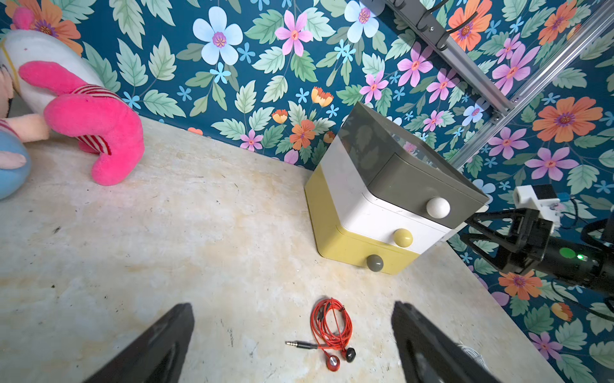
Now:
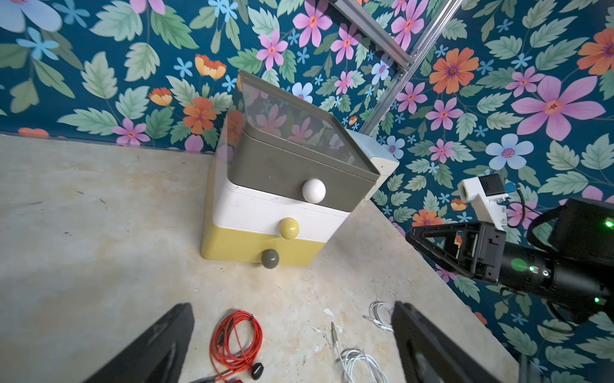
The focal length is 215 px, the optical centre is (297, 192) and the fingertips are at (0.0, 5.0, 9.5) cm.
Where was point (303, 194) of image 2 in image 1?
[427, 210]
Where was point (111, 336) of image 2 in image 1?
[245, 282]
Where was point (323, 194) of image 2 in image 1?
[448, 211]
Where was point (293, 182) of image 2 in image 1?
[421, 199]
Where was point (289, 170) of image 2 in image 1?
[420, 189]
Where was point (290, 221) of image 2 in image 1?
[404, 231]
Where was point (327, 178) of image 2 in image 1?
[450, 198]
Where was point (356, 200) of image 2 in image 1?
[459, 222]
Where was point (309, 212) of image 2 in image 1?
[422, 226]
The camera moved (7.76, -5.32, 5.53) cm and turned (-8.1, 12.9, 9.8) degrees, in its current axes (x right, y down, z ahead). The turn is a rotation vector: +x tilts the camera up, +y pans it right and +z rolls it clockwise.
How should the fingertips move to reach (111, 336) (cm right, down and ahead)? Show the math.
In image 1: (245, 282)
Lens distortion: small
Corrected for the turn = (245, 282) rotated by (8.1, -12.9, -9.8) degrees = (209, 265)
Parallax in x = 209 − 111 = 98 px
Pixels from centre = 209 − 297 = -88 px
Depth = (focal length × move right − pixels from centre × move ahead) / parallax = (215 × 7.76 − (-88) × 5.53) / 98 = (1668.4 − (-486.64)) / 98 = 2155.04 / 98 = 22.0 cm
Right of the camera ≈ -19.1 cm
Down from the camera ≈ 13.9 cm
Offset = (right, down, depth) − fingertips = (-19.1, 13.9, 22.0) − (0.0, 5.0, 9.5) = (-19.1, 8.9, 12.5) cm
Between the fingers? no
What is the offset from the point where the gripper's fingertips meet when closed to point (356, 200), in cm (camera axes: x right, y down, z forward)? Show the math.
In image 1: (459, 222)
Lens distortion: small
Corrected for the turn = (459, 222) rotated by (8.1, -12.9, -9.8) degrees = (393, 169)
Parallax in x = 393 − 356 = 37 px
Pixels from centre = 393 − 297 = 96 px
Depth = (focal length × move right − pixels from centre × move ahead) / parallax = (215 × 7.76 − 96 × 5.53) / 37 = (1668.4 − 530.88) / 37 = 1137.52 / 37 = 30.7 cm
Right of the camera ≈ 8.5 cm
Down from the camera ≈ 1.0 cm
Offset = (right, down, depth) − fingertips = (8.5, 1.0, 30.7) − (0.0, 5.0, 9.5) = (8.5, -4.0, 21.2) cm
Between the fingers? no
